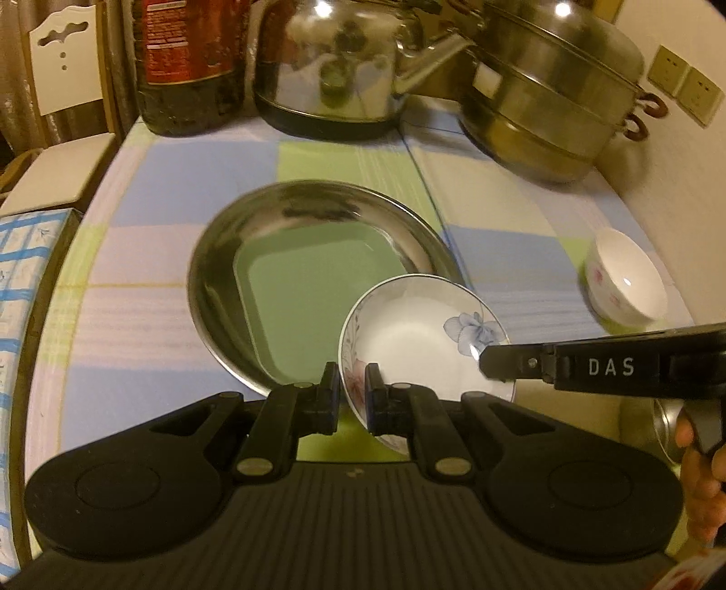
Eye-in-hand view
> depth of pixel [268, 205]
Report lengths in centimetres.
The depth is 28.6 cm.
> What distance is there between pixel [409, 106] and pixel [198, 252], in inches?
About 17.8 in apart.
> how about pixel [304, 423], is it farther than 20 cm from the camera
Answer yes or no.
No.
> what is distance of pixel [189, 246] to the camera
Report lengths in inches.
Its depth is about 11.1 in.
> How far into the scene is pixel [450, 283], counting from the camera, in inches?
7.5 in, roughly.
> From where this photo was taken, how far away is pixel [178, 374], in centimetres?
Maybe 21.6 cm.
